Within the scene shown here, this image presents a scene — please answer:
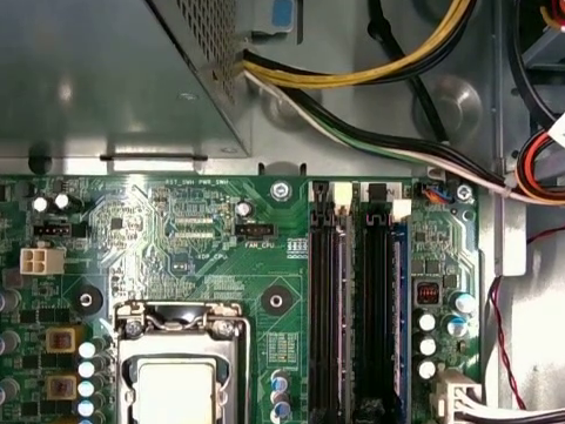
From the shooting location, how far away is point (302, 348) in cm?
17.9

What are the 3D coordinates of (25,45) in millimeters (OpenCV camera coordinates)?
(-49, -32, 94)

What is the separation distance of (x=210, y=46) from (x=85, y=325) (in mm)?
123

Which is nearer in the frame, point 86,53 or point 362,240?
point 86,53

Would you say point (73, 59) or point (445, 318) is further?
point (445, 318)

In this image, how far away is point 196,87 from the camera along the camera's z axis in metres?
0.12

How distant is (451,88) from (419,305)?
0.306ft

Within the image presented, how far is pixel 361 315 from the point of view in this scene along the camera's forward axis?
16.5cm

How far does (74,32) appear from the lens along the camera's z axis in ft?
0.29

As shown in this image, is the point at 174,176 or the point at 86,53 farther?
the point at 174,176

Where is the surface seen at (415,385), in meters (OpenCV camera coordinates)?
(0.050, 0.065, 0.168)

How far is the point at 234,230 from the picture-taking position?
185 mm

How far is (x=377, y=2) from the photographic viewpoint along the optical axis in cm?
20.0

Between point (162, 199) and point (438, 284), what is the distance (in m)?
0.11

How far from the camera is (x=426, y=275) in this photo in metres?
0.18

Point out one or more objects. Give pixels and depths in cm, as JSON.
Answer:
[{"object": "CPU socket", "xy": [177, 398], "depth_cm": 17.6}, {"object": "bluish strip", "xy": [399, 298], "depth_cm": 16.5}]

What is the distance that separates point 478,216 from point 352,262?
56mm

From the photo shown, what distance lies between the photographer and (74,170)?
198 mm
